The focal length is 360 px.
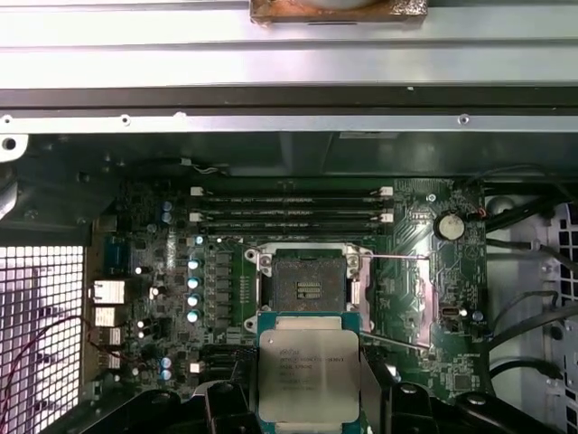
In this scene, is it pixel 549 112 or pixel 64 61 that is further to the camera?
pixel 64 61

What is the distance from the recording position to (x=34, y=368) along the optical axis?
208 mm

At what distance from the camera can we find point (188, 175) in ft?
0.95

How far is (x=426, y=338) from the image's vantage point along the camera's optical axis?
9.08 inches

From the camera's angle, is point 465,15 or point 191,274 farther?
point 465,15

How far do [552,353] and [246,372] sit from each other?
288 millimetres

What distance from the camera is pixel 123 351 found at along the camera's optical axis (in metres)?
0.28

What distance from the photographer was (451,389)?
11.04 inches

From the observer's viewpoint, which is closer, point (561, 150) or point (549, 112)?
point (549, 112)

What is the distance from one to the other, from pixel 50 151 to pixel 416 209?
250 millimetres

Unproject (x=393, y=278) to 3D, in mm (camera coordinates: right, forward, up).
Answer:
(85, 287, -46)

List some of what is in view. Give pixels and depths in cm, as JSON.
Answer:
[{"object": "cpu", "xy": [309, 375], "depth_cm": 15.1}]

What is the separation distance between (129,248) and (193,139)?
0.456 feet

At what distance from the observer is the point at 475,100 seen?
14.3cm

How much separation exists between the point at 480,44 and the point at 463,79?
0.04 m

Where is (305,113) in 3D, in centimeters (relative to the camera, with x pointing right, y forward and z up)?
(0.7, 14.5, 4.3)

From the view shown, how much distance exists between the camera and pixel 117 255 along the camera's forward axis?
0.940ft

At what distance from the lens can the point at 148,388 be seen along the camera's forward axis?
0.935 feet
